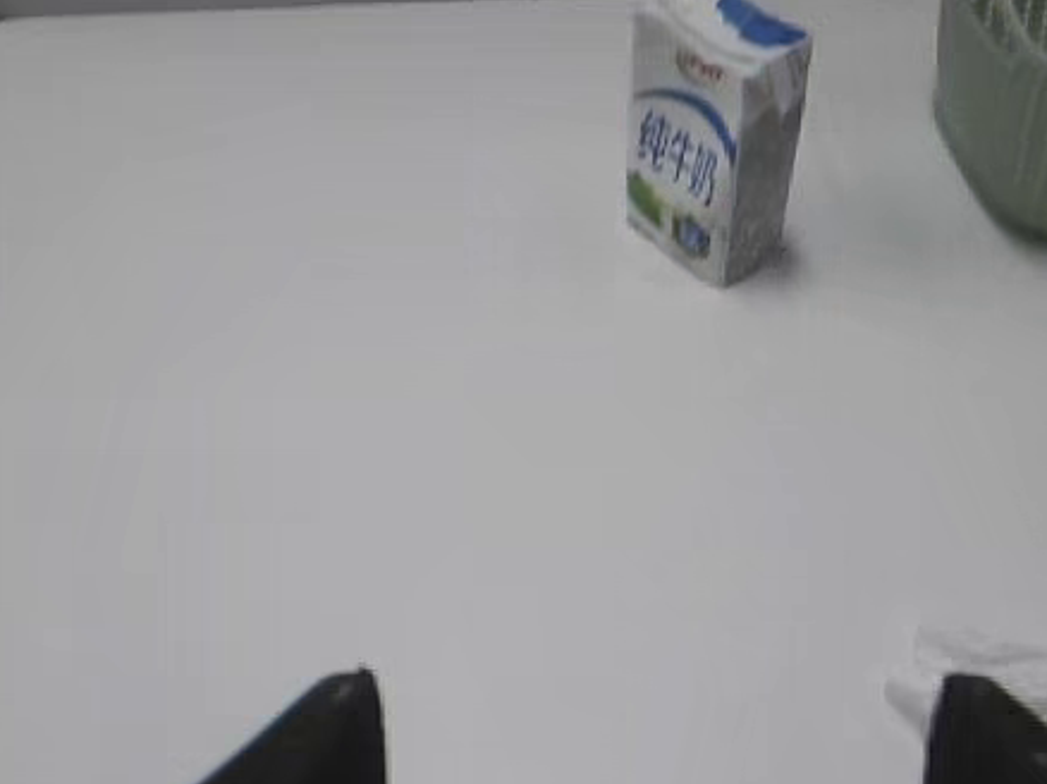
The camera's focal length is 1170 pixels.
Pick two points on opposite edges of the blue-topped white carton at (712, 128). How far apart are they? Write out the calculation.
True span ≈ 6.8 cm
Opposite edges: (633, 117), (796, 140)
Span in pixels = √((796 - 633)² + (140 - 117)²) = 165 px
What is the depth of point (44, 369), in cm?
47.1
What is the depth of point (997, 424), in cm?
46.0
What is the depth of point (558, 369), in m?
0.476
